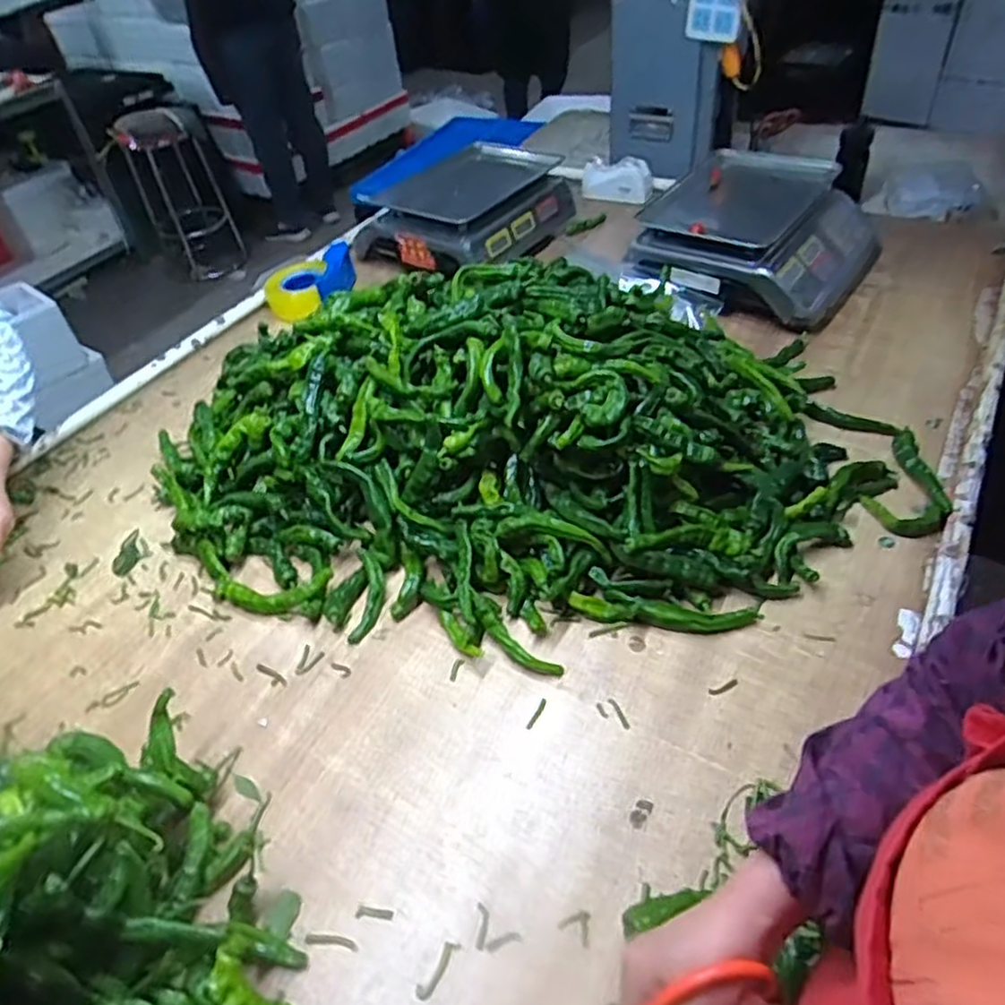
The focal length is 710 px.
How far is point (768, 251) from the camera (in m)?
1.14
